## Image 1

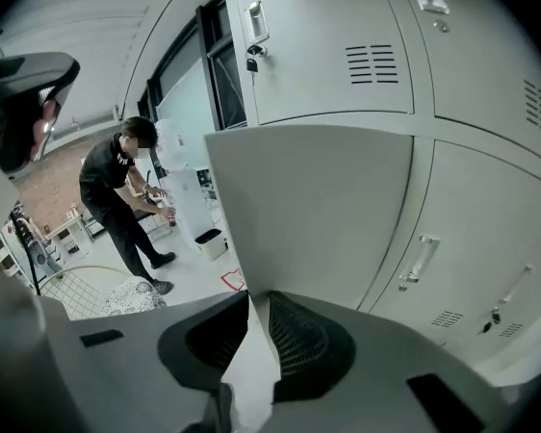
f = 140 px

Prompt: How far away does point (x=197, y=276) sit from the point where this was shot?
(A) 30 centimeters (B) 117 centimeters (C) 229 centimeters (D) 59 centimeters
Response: B

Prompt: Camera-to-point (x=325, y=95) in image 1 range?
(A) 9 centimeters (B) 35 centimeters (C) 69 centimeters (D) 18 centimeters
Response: D

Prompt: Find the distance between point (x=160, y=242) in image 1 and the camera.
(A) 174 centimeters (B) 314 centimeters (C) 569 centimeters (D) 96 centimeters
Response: A

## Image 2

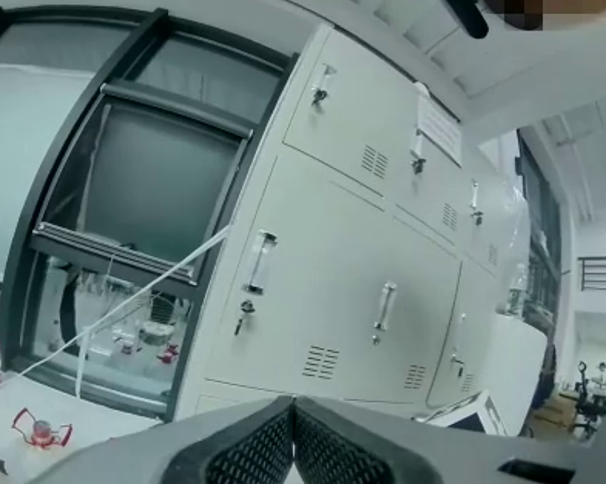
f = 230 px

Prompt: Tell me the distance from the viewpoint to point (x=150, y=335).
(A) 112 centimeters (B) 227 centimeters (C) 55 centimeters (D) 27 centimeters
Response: A

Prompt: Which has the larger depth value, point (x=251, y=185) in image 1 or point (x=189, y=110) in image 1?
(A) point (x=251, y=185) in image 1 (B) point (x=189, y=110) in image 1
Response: B

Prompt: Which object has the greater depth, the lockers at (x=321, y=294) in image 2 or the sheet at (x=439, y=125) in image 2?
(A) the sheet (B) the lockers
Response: A

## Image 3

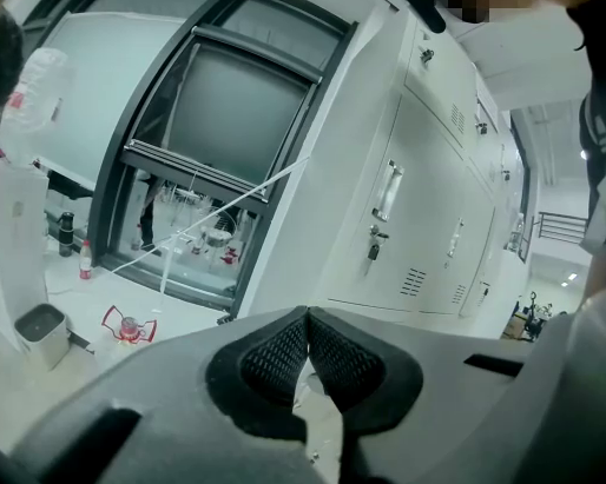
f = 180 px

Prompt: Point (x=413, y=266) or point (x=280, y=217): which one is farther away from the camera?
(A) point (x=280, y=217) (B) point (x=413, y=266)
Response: A

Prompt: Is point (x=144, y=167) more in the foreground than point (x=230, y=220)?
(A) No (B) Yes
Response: B

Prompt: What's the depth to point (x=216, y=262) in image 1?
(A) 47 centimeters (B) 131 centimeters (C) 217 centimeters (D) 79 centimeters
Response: B

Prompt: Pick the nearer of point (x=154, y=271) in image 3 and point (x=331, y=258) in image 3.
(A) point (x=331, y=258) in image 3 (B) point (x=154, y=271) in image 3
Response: A

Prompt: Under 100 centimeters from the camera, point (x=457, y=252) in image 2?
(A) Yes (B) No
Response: A

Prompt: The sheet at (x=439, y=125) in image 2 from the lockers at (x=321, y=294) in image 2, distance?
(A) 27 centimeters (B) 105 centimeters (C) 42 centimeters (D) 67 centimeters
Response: D

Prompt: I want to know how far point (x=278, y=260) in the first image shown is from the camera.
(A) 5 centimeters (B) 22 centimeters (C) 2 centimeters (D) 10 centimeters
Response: D

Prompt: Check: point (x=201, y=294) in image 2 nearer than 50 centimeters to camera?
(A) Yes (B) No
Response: B

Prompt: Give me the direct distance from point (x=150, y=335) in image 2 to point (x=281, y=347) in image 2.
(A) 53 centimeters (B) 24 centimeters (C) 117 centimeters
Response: C

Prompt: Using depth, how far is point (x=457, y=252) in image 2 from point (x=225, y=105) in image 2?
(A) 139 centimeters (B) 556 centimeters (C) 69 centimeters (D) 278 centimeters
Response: A

